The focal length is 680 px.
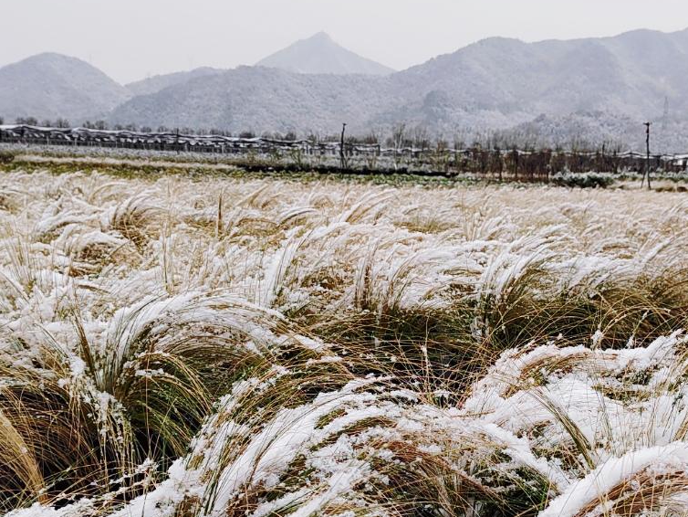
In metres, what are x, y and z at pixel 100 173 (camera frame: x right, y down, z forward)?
(-4.82, -1.64, 15.42)

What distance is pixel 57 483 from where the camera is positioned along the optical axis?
1.98 metres

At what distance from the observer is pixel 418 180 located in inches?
902

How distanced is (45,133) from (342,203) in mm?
60079

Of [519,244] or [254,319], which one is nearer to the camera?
[254,319]

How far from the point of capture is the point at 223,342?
247 centimetres

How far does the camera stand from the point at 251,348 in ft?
7.69

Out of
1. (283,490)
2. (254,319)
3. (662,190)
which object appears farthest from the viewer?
(662,190)

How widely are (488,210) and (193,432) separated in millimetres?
5945

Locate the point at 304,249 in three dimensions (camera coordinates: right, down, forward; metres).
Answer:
(-0.19, -0.04, 3.73)

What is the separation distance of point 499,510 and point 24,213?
503 centimetres

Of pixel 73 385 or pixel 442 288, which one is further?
pixel 442 288

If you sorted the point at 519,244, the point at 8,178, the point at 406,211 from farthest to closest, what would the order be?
the point at 8,178
the point at 406,211
the point at 519,244

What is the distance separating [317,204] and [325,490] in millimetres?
6372

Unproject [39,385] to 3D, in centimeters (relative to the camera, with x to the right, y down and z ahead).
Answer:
(-87, 38, 214)

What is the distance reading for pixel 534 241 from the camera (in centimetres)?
355

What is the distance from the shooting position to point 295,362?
7.44 feet

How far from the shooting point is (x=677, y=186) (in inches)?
944

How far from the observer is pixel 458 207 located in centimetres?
823

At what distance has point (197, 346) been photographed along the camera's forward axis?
96.2 inches

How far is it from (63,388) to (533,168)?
114 feet

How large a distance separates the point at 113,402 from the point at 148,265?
169 centimetres

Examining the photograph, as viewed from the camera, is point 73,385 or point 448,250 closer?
point 73,385
